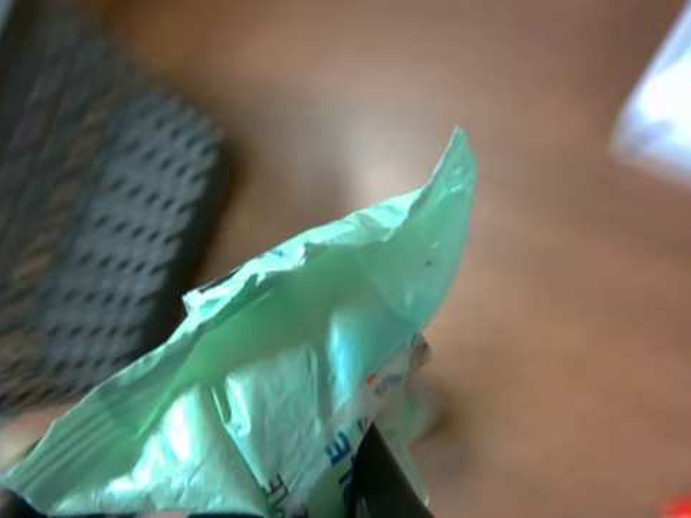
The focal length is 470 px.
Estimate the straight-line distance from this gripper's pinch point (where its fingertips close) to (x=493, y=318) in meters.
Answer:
0.309

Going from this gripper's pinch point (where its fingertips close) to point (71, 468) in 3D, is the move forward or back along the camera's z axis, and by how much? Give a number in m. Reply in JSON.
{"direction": "back", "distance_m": 0.021}

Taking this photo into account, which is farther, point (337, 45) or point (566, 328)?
point (337, 45)

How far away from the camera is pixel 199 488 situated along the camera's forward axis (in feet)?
0.232

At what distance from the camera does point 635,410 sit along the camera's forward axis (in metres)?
0.327

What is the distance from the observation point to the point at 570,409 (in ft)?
1.127

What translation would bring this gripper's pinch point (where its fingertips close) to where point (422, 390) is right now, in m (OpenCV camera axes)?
(0.069, 0.075, 0.298)

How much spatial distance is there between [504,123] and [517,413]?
23.5 centimetres

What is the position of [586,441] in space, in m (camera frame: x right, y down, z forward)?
(0.168, 0.128, 0.336)

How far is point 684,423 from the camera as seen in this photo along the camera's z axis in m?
0.314

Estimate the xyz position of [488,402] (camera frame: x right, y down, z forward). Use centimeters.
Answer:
(11.0, 11.1, 36.8)

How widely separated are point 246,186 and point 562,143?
0.314m

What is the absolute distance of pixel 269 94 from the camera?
0.527 metres

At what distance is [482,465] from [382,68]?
368 millimetres

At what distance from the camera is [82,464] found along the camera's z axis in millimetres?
74

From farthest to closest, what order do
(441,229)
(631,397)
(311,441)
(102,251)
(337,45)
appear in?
1. (337,45)
2. (102,251)
3. (631,397)
4. (441,229)
5. (311,441)

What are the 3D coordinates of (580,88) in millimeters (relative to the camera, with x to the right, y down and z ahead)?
(185, -135, 378)

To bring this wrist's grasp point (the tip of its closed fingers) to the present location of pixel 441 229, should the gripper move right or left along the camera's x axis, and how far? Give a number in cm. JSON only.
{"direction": "right", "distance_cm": 2.7}

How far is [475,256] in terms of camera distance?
1.286ft

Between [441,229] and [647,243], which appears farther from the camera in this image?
[647,243]

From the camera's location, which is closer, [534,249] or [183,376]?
[183,376]

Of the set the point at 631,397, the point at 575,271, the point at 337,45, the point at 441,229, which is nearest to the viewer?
the point at 441,229

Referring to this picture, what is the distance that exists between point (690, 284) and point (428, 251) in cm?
31.1

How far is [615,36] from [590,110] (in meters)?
0.061

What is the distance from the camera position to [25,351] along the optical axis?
1.273 ft

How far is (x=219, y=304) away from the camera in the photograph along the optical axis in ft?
0.282

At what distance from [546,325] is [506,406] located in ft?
0.225
